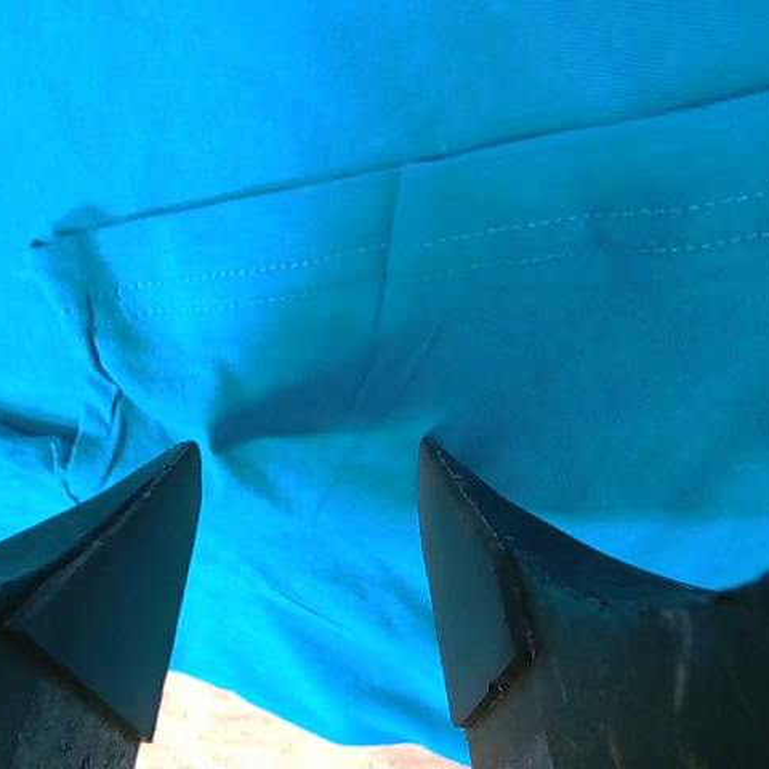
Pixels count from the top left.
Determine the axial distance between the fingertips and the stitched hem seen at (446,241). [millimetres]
17 mm
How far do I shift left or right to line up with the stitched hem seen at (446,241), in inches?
right by 1.1 in
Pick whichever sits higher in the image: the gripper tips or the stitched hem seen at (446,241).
the stitched hem seen at (446,241)
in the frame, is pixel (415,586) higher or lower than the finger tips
lower
